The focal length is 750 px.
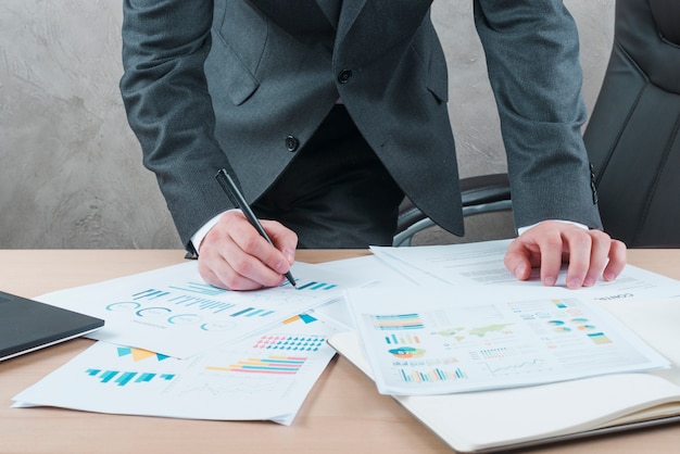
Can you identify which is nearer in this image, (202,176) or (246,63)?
(202,176)

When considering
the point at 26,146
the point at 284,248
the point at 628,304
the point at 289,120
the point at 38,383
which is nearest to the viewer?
the point at 38,383

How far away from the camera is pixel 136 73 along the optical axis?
109 centimetres

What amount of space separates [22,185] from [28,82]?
0.94ft

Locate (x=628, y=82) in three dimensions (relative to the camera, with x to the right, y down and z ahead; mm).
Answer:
(571, -287, 1483)

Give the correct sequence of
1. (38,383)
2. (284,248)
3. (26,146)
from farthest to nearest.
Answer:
(26,146)
(284,248)
(38,383)

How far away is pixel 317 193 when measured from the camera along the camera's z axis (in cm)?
141

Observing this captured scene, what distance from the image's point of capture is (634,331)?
67 centimetres

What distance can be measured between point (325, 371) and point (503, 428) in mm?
187

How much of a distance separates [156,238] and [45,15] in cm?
66

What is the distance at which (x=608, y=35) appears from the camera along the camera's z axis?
187 cm

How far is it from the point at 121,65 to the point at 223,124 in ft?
2.46

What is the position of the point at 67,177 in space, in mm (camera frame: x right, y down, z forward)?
(-750, -136, 2064)

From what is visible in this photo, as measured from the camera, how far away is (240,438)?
51cm

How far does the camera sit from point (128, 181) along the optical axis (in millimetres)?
2062

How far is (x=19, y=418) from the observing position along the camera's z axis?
54 cm

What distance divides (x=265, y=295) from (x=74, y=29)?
1407 millimetres

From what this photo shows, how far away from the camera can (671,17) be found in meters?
1.40

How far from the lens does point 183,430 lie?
0.52 metres

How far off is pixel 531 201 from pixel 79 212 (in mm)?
1457

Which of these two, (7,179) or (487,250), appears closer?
(487,250)

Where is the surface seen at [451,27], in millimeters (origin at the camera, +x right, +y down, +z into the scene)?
(280, -502, 1887)

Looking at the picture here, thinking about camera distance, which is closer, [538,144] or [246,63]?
[538,144]
